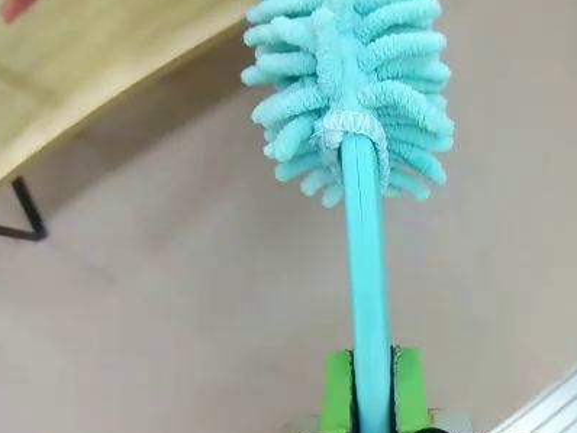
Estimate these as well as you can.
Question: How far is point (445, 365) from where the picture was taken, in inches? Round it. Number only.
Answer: 18

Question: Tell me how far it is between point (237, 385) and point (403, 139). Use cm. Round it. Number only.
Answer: 37

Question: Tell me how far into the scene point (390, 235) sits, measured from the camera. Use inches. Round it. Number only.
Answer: 19

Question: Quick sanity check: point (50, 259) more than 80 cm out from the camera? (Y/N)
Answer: N

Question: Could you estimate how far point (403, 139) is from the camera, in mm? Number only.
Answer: 149

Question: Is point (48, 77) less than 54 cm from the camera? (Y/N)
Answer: Y

